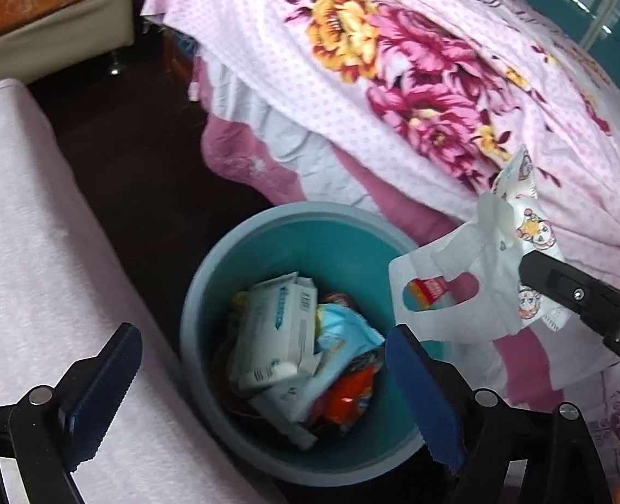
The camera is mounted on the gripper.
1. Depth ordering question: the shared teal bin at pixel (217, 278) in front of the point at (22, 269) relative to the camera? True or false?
False
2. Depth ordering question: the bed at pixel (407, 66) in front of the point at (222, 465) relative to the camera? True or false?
False
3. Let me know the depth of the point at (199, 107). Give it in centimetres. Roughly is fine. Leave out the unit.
92
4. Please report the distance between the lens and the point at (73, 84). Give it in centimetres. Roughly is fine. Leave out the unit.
85
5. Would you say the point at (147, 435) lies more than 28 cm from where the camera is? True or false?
False
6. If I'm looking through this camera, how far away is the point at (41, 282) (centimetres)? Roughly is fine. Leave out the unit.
15
